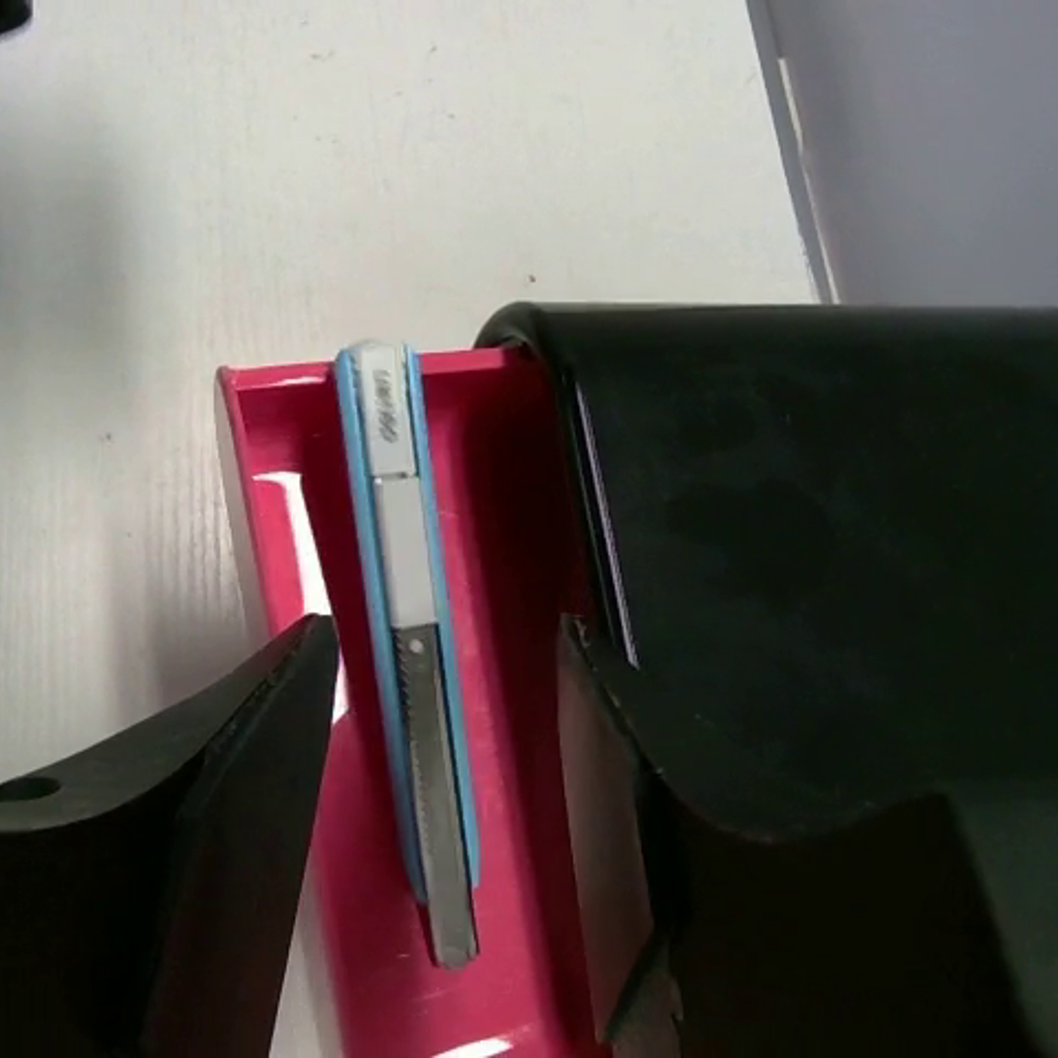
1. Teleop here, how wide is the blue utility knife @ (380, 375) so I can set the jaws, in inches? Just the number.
0.6
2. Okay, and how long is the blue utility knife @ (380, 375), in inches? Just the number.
5.1
